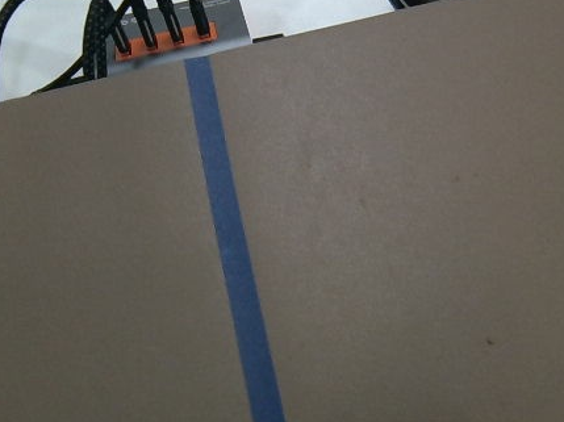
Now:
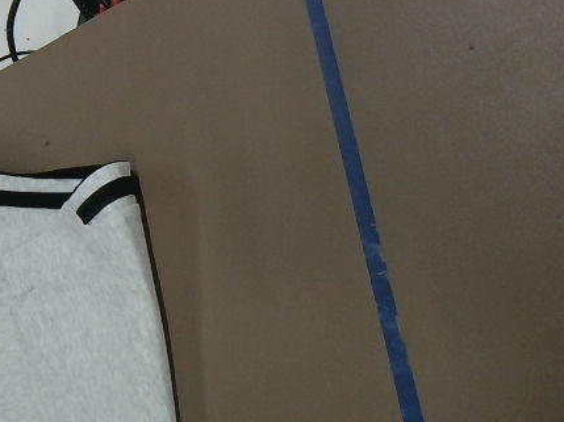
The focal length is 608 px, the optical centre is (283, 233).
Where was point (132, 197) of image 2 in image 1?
out of view
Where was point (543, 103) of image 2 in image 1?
out of view
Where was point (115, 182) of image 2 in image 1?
out of view
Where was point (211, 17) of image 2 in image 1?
[33, 197]
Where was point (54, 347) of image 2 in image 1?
out of view
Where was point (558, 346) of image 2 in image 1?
out of view
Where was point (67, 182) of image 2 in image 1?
out of view
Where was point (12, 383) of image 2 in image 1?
out of view
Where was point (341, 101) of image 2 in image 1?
[267, 395]
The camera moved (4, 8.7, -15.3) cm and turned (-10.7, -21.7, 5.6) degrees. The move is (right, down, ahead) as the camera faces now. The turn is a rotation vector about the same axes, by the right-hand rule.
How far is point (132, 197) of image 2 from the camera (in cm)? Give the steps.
In image 1: out of view, so can't triangulate
Estimated depth ≈ 37.3 cm
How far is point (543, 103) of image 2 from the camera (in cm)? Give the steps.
In image 1: out of view, so can't triangulate
Estimated depth ≈ 29.7 cm
